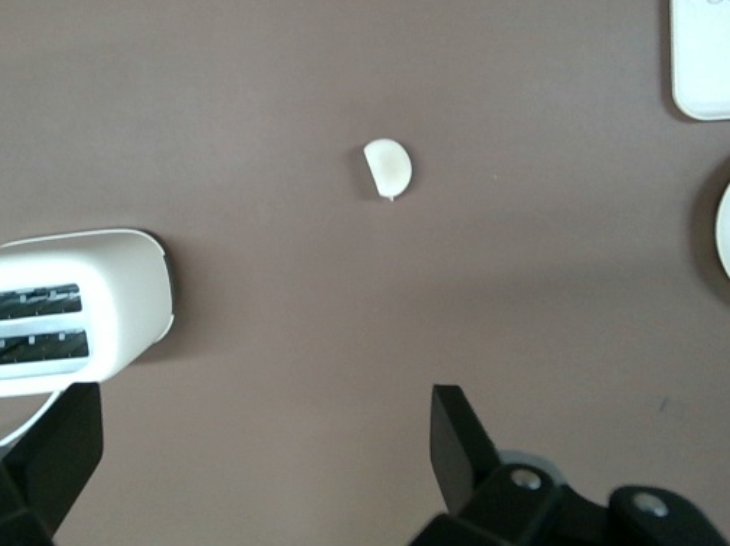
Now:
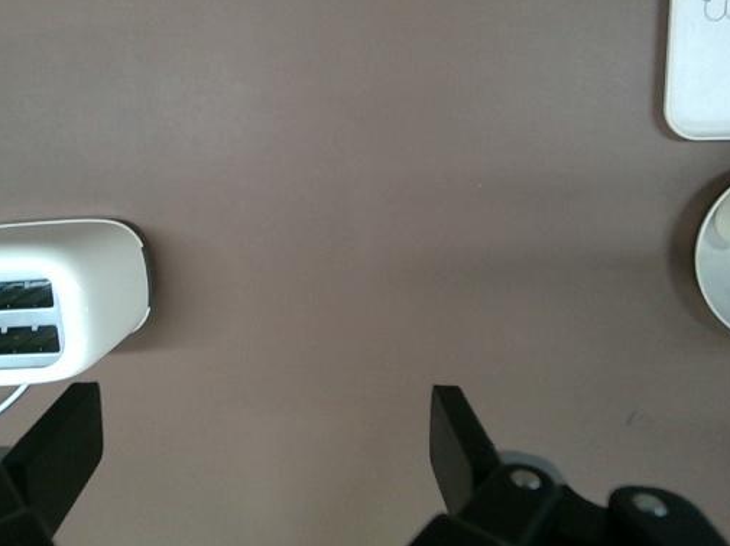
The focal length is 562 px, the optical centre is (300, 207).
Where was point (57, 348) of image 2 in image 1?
[86, 353]
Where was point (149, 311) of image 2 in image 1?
[173, 318]
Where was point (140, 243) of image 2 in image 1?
[162, 251]
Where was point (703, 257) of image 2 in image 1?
[724, 234]
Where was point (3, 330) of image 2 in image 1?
[31, 339]
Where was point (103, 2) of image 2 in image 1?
[117, 18]
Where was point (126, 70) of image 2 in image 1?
[142, 82]
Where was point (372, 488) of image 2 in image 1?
[404, 490]
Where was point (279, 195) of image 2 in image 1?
[297, 197]
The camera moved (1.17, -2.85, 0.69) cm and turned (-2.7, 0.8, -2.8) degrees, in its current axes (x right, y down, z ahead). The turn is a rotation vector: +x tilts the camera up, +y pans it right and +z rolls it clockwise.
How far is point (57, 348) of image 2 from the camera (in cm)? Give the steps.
In image 1: (86, 353)
Lens distortion: small
Corrected for the turn = (86, 353) rotated by (2.7, -0.8, 2.8) degrees = (73, 315)
Shift in y = 315 - 348 = -33 px
Pixels from centre = 315 - 207 = 108 px
Depth = (focal length · move down - pixels from centre · move ahead) / shift = (562 · (-2.85) - 108 · 0.69) / (-33) = (-1601.7 - 74.52) / (-33) = -1676.22 / (-33) = 50.8 cm
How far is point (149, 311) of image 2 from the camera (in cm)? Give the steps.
In image 1: (173, 318)
Lens distortion: small
Corrected for the turn = (173, 318) rotated by (2.7, -0.8, 2.8) degrees = (161, 285)
Shift in y = 285 - 311 = -26 px
Pixels from centre = 285 - 207 = 78 px
Depth = (focal length · move down - pixels from centre · move ahead) / shift = (562 · (-2.85) - 78 · 0.69) / (-26) = (-1601.7 - 53.82) / (-26) = -1655.52 / (-26) = 63.7 cm
